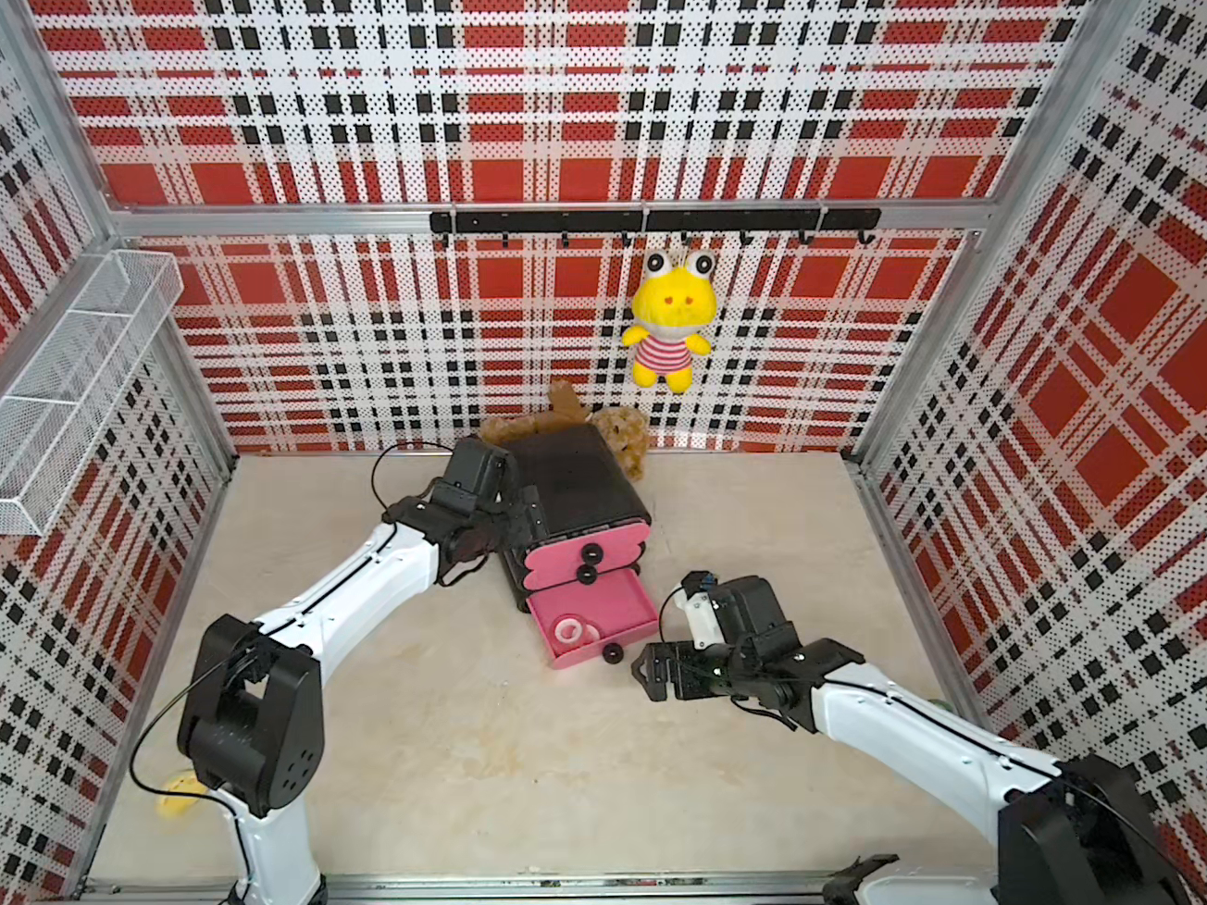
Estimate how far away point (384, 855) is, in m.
0.817
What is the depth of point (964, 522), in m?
1.023
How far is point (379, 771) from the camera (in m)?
0.879
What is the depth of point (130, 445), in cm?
100.5
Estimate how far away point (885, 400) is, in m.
1.176
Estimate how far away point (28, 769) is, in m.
0.781
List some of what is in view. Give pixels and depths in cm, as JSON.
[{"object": "black drawer cabinet", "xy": [580, 488], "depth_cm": 97.1}, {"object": "top pink drawer", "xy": [626, 535], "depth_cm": 90.6}, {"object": "black hook rail", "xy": [565, 221], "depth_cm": 90.3}, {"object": "brown teddy bear plush", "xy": [629, 434], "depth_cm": 115.8}, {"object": "yellow frog plush toy", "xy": [674, 301], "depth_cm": 93.5}, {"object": "white wire mesh basket", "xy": [13, 477], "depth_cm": 69.7}]
